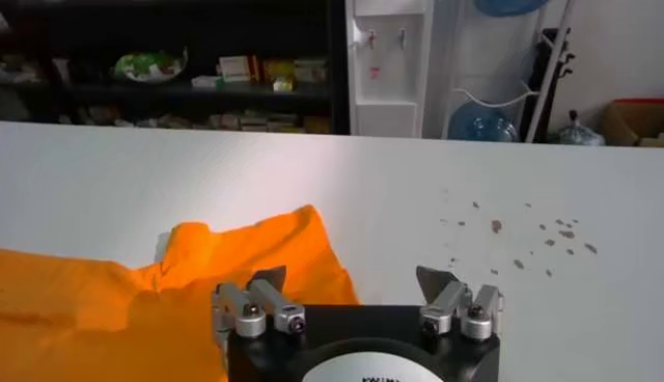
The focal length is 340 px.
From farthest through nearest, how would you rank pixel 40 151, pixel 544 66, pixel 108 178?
pixel 544 66
pixel 40 151
pixel 108 178

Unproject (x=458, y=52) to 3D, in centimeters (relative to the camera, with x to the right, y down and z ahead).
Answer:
(54.8, -62.9, 151.8)

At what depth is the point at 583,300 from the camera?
23.2cm

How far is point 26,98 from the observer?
212.0 centimetres

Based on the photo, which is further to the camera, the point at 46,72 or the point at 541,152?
the point at 46,72

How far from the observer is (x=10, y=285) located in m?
0.276

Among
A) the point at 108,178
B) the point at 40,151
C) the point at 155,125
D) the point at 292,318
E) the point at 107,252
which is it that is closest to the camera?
the point at 292,318

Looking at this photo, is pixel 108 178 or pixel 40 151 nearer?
pixel 108 178

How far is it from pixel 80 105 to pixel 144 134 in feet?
6.496

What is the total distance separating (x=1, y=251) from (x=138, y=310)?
171 mm

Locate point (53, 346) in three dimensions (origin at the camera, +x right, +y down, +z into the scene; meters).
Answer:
(-0.193, 0.105, 0.230)

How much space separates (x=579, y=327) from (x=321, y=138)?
325 mm

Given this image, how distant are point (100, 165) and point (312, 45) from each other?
137.1 cm

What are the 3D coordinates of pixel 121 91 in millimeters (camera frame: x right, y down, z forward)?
(-1042, -489, 1638)

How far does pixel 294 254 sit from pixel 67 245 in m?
0.215

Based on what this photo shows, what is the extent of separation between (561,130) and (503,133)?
1.369 ft

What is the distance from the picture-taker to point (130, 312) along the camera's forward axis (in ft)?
0.813

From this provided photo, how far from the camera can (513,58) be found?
1.515 meters

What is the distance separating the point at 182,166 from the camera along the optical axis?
1.336 feet

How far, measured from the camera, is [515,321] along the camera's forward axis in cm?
22.3

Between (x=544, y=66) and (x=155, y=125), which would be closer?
(x=544, y=66)

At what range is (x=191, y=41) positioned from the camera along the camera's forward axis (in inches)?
67.38

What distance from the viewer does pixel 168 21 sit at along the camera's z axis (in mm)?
1670
